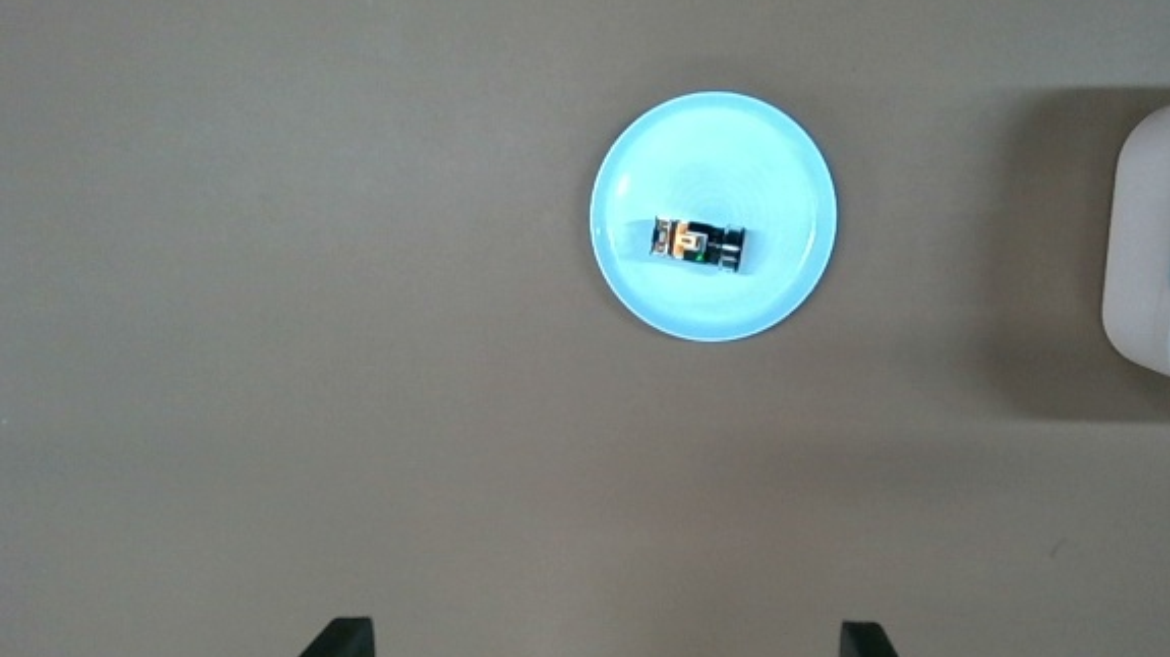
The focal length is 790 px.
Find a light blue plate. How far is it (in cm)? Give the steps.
Location: (721, 159)
Opposite edges: (713, 92), (713, 340)
Apparent span = 340 - 92 = 248 px
Real span ≈ 18.7 cm
Distance = focal length * real span / apparent span = 790 * 18.7 / 248 = 59.6 cm
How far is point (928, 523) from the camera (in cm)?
65.3
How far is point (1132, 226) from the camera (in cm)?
55.6
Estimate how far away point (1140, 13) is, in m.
0.582
